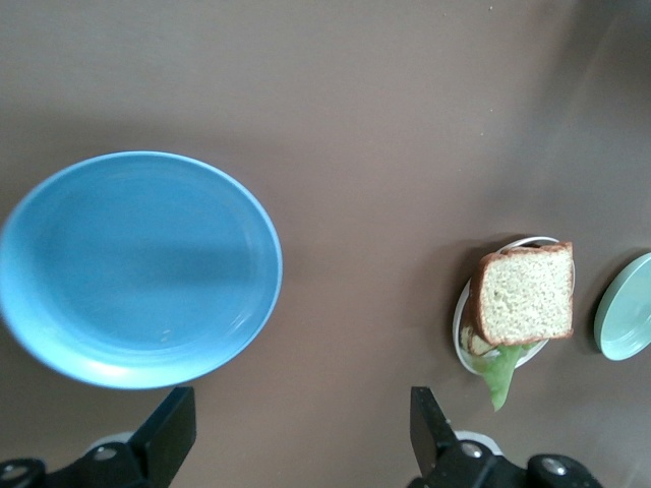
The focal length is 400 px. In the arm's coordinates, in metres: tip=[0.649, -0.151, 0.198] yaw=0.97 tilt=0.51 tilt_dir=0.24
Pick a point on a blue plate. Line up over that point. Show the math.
Blue plate: pixel (140, 259)
Where the gripper would land: (226, 237)
Error right in the image ≈ -0.068 m
Error up in the image ≈ -0.008 m
Image right, in the arm's axes = (cos(yaw), sin(yaw)) = (cos(0.97), sin(0.97)) = (0.565, 0.825)
Image up, in the arm's axes = (-sin(yaw), cos(yaw)) = (-0.825, 0.565)
Move = error right × image right + error up × image up = -0.068 × (0.565, 0.825) + (-0.008) × (-0.825, 0.565) = (-0.032, -0.061) m
Goal = tip + move = (0.649, -0.151) + (-0.032, -0.061) = (0.617, -0.212) m
Distance to move = √((-0.032)² + (-0.061)²) = 0.069 m
Already lined up (within 0.02 m)? 0.069 ≥ 0.02, so no
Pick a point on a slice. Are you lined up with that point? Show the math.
Slice: pixel (521, 287)
Where the gripper would land: (226, 237)
Error right in the image ≈ 0.300 m
Error up in the image ≈ -0.095 m
Image right, in the arm's axes = (cos(yaw), sin(yaw)) = (cos(0.97), sin(0.97)) = (0.565, 0.825)
Image up, in the arm's axes = (-sin(yaw), cos(yaw)) = (-0.825, 0.565)
Move = error right × image right + error up × image up = 0.300 × (0.565, 0.825) + (-0.095) × (-0.825, 0.565) = (0.248, 0.194) m
Goal = tip + move = (0.649, -0.151) + (0.248, 0.194) = (0.897, 0.043) m
Distance to move = √(0.248² + 0.194²) = 0.315 m
Lined up (within 0.02 m)? 0.315 ≥ 0.02, so no
